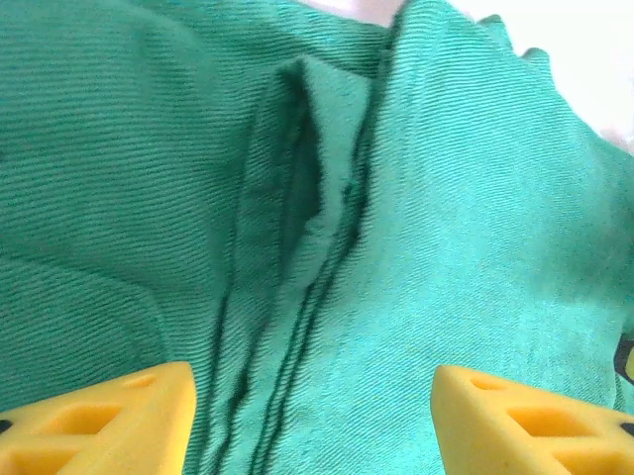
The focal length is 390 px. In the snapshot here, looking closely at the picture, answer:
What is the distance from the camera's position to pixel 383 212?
0.404 feet

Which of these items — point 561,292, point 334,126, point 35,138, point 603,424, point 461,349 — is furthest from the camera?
point 561,292

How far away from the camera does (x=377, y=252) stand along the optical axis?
125mm

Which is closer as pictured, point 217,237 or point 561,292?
point 217,237

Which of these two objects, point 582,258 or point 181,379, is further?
point 582,258

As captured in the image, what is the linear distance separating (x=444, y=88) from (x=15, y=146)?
0.411 feet

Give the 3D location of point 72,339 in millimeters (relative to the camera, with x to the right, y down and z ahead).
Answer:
(-57, 24, 93)

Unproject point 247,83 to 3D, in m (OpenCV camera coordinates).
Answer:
(-0.019, -0.047, 0.116)

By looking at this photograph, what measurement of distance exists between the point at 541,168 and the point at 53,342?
0.651 feet

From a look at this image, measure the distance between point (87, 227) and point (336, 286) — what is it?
0.067 m

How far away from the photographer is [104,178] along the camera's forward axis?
0.303 feet

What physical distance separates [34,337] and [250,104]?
8.2cm

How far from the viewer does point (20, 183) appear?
0.083 meters

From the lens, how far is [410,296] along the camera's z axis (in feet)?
0.463

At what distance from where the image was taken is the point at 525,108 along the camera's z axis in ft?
0.534

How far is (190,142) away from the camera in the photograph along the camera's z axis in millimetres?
107

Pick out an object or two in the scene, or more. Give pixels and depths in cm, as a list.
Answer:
- long pants (475,228): 16.0 cm

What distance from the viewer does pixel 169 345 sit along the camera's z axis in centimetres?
10.4
